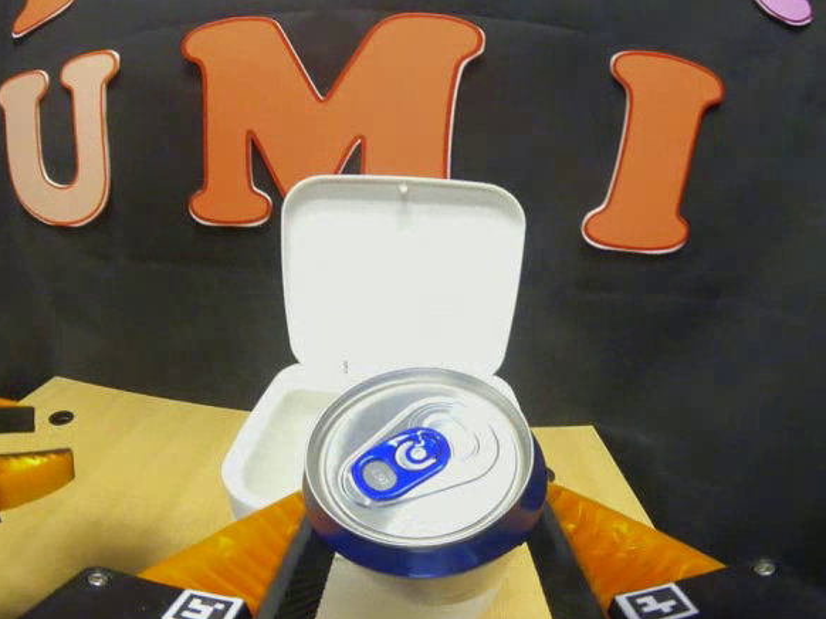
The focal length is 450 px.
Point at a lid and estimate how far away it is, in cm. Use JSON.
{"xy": [402, 244], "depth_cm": 34.0}
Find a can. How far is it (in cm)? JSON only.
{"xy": [422, 455], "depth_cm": 10.3}
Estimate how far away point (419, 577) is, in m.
0.09
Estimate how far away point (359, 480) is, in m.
0.10
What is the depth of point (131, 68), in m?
0.41
